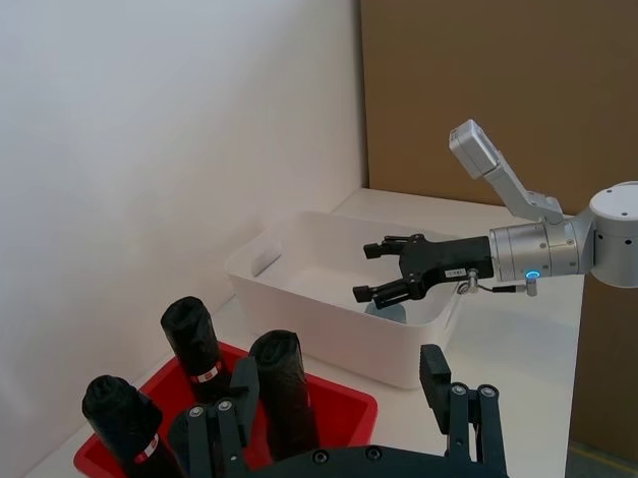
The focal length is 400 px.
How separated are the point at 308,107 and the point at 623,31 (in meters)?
0.536

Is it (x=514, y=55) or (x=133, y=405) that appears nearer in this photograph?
(x=133, y=405)

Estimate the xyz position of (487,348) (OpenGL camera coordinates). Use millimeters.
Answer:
(221, -143, -523)

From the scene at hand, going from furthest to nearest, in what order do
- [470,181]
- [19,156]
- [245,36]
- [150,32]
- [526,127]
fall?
[470,181], [526,127], [245,36], [150,32], [19,156]

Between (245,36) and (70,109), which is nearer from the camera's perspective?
(70,109)

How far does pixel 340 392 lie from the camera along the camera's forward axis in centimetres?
40.3

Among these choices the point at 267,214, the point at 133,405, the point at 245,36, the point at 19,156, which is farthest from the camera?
the point at 267,214

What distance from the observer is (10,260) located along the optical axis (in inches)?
15.19

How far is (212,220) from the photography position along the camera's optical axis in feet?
1.982

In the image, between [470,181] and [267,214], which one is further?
[470,181]

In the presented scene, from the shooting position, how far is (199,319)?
0.387m

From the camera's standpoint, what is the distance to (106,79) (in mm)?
432

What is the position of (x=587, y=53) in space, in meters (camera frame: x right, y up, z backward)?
(0.459, 0.318, -0.670)

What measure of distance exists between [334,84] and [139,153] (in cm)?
48.1

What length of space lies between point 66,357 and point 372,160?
28.95 inches

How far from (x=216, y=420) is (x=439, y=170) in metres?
0.827

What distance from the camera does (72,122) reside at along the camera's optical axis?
0.411 metres

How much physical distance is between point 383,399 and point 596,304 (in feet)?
2.153

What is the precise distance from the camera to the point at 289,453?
14.79 inches

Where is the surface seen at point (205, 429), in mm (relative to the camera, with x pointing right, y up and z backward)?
(-43, -73, -153)

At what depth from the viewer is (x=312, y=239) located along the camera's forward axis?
673mm

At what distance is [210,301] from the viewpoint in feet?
2.071

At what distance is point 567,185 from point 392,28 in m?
0.472
